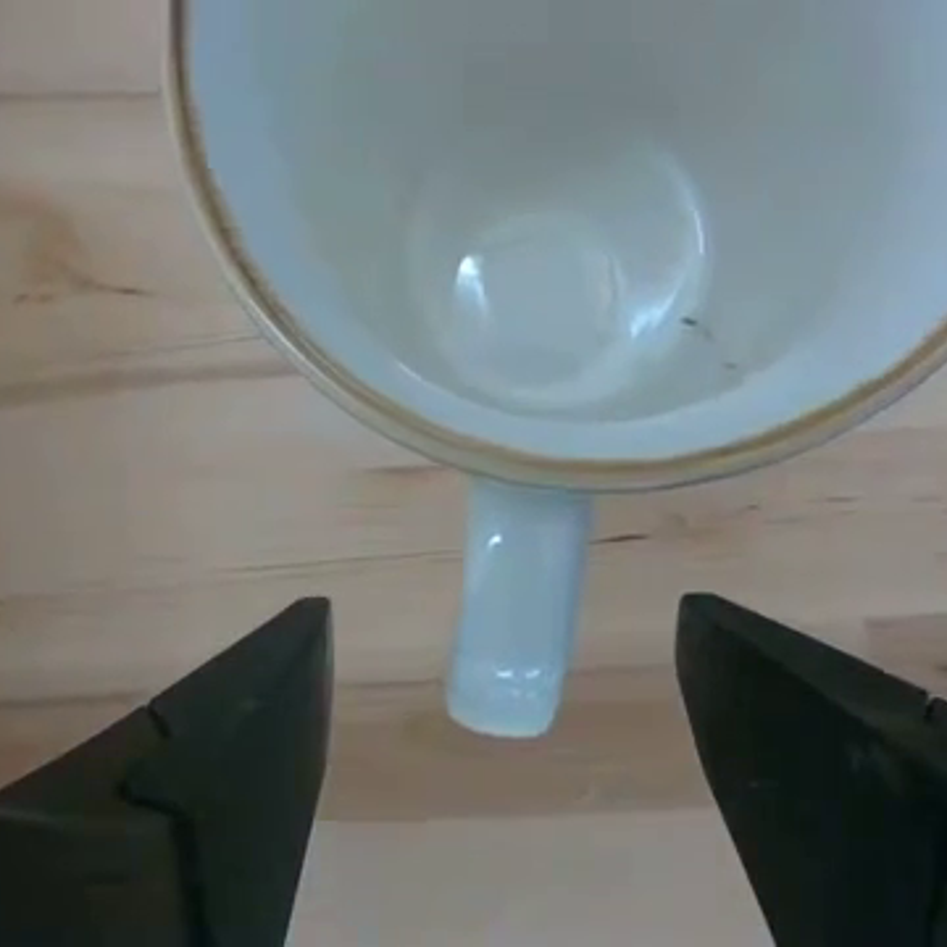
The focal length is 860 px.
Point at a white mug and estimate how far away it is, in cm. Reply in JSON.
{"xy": [635, 238], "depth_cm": 19.9}
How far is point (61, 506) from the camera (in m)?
0.217
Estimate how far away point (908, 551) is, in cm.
19.6
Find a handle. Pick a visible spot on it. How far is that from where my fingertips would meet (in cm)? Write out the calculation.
Where the fingertips would meet: at (506, 624), depth: about 10.9 cm
Handle: at (519, 619), depth: about 10.4 cm
Forward = object depth - fingertip depth = 10.4 - 10.9 = -0.5 cm
Right of the fingertips: about 0.1 cm
Down from the fingertips: about -0.1 cm
Distance = sqrt(forward^2 + right^2 + down^2) = sqrt((-0.5)^2 + 0.1^2 + (-0.1)^2) = 0.5 cm
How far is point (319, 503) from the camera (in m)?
0.210
